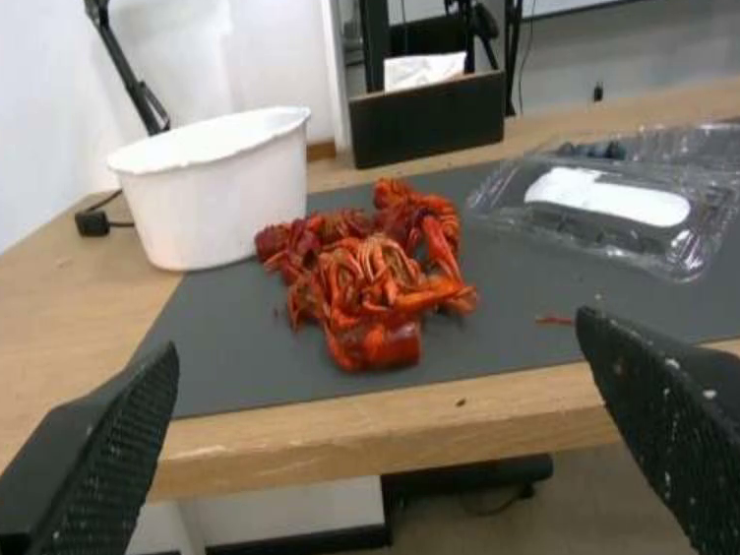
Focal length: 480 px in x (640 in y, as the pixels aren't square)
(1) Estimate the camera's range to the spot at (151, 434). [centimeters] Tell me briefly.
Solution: 10.0 cm, roughly.
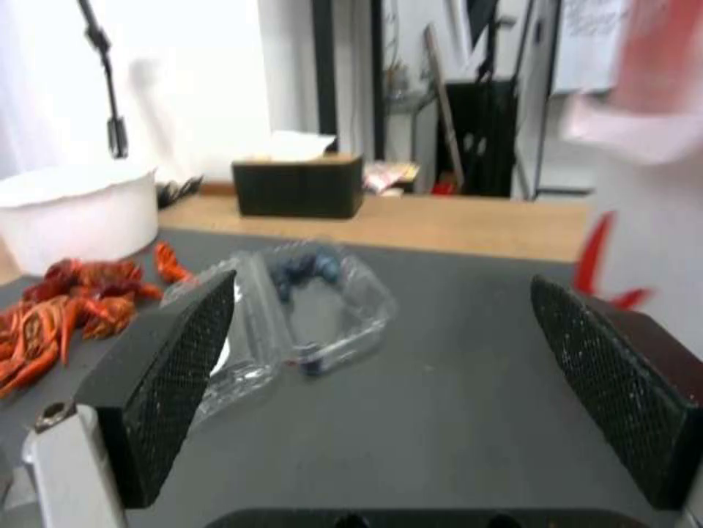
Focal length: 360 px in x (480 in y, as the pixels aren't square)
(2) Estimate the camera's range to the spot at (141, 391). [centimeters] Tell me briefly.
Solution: 7.2 cm, roughly.
